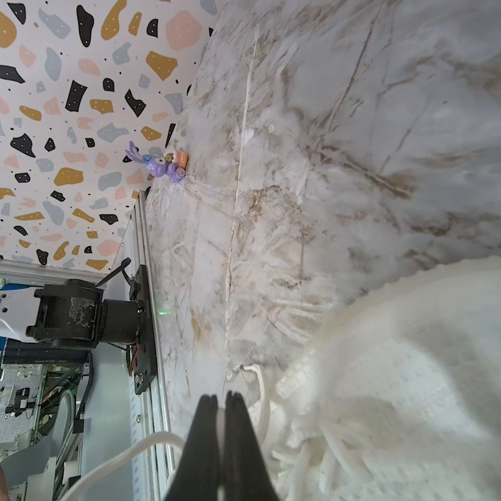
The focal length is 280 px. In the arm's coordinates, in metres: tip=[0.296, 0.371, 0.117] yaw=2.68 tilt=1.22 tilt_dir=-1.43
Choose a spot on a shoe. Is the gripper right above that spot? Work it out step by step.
Shoe: pixel (456, 372)
Going straight down, the gripper lands at: (327, 404)
Gap right in the picture: about 0.046 m
Gap up in the picture: about 0.012 m
Picture right, in the arm's axes = (cos(yaw), sin(yaw)) = (cos(2.68), sin(2.68)) = (-0.895, 0.445)
Picture up, in the arm's axes = (-sin(yaw), cos(yaw)) = (-0.445, -0.895)
Move = gap right * picture right + gap up * picture up = 0.046 * (-0.895, 0.445) + 0.012 * (-0.445, -0.895) = (-0.047, 0.010) m
Target = tip + move = (0.296, 0.371) + (-0.047, 0.010) = (0.249, 0.381) m
Length of the move = sqrt((-0.047)^2 + 0.010^2) = 0.048 m
Lined up (within 0.02 m)? 0.048 >= 0.02, so no
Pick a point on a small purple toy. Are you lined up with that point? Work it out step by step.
Small purple toy: pixel (159, 167)
Going straight down, the gripper lands at: (327, 404)
Gap right in the picture: about -0.249 m
Gap up in the picture: about 0.285 m
Picture right, in the arm's axes = (cos(yaw), sin(yaw)) = (cos(2.68), sin(2.68)) = (-0.895, 0.445)
Picture up, in the arm's axes = (-sin(yaw), cos(yaw)) = (-0.445, -0.895)
Move = gap right * picture right + gap up * picture up = -0.249 * (-0.895, 0.445) + 0.285 * (-0.445, -0.895) = (0.096, -0.366) m
Target = tip + move = (0.296, 0.371) + (0.096, -0.366) = (0.392, 0.005) m
Length of the move = sqrt(0.096^2 + (-0.366)^2) = 0.378 m
Lined up (within 0.02 m)? 0.378 >= 0.02, so no
